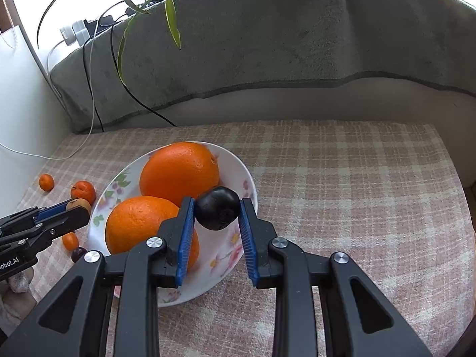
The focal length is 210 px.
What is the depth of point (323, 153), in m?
0.207
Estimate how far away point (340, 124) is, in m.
0.230
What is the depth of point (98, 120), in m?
0.458
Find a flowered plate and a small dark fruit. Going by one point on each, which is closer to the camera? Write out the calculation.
Flowered plate: pixel (221, 248), depth ≈ 14.7 cm
Small dark fruit: pixel (217, 207), depth ≈ 11.5 cm
Compare the depths: 11.5 < 14.7
Answer: small dark fruit
